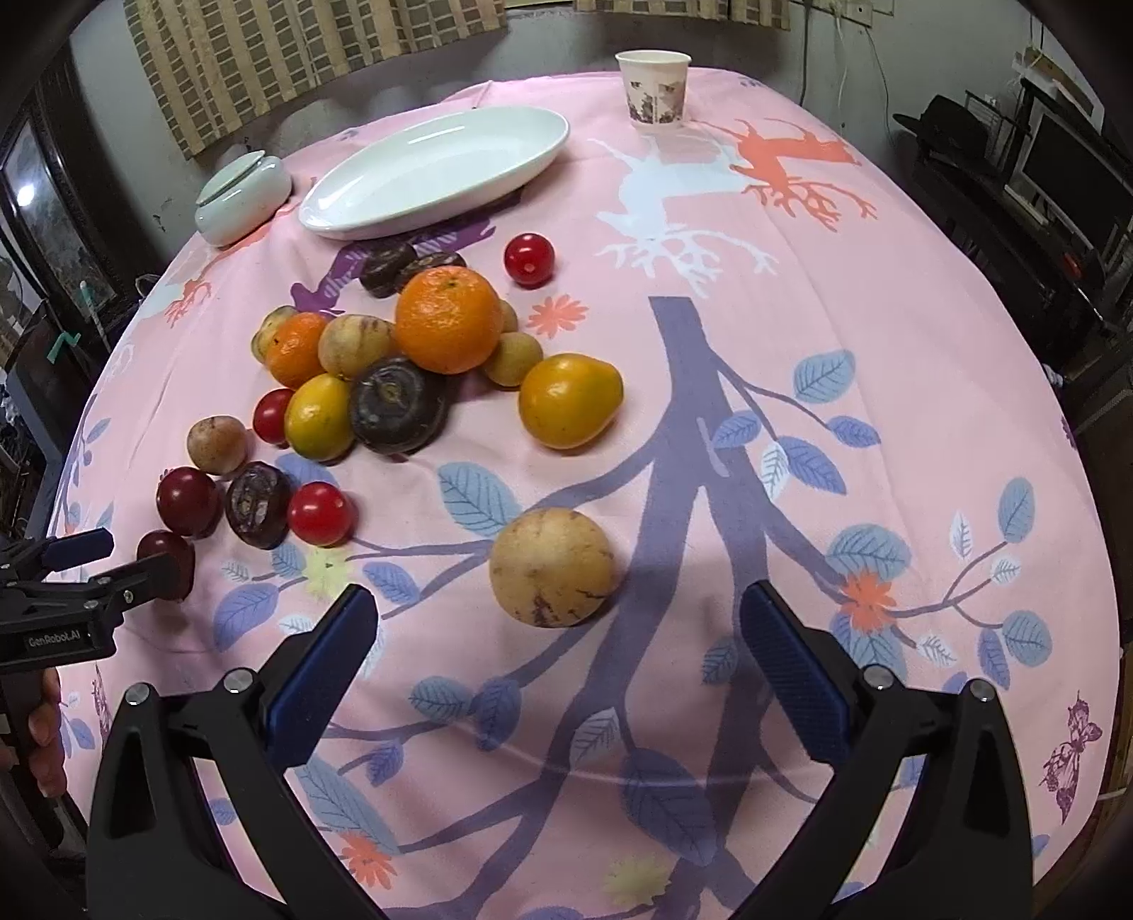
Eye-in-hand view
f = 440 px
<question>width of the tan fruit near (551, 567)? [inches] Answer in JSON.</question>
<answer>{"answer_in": 1.7}</answer>
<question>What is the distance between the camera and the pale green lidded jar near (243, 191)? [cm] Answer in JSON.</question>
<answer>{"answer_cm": 33.0}</answer>
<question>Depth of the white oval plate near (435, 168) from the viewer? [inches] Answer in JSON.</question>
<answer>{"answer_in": 13.4}</answer>
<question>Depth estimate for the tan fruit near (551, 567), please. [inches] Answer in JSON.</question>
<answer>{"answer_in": 5.2}</answer>
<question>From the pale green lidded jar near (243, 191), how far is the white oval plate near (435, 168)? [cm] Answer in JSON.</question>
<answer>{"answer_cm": 25.2}</answer>
